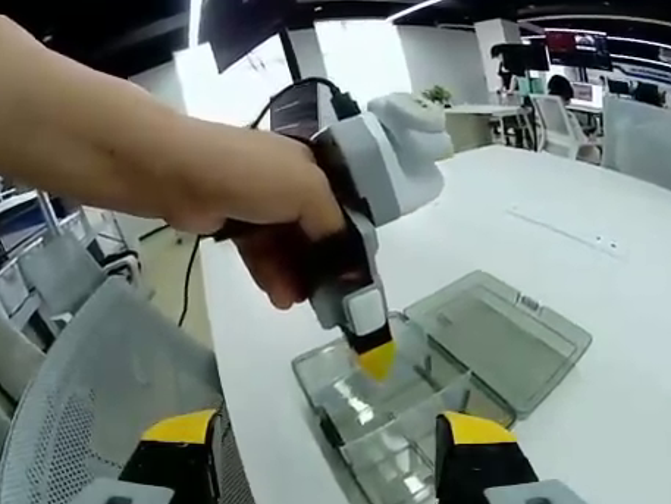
> What's the depth of point (367,225) in this frame?
(A) 16.8 cm
(B) 9.8 cm
A
> Please report the distance between the lens and point (545,362).
(A) 22.3 cm
(B) 13.3 cm
A
> between point (172,487) and point (336,171) which is further from camera
(A) point (336,171)
(B) point (172,487)
A
> Of point (445,297) and point (168,130), is the latter farther from the camera?
(A) Yes
(B) No
B
> distance camera point (253,174)
(A) 14.1 cm
(B) 21.7 cm
A
> Next, the distance between point (367,225) and point (445,297).
(A) 9.7 cm
(B) 19.1 cm
(C) 4.9 cm
B
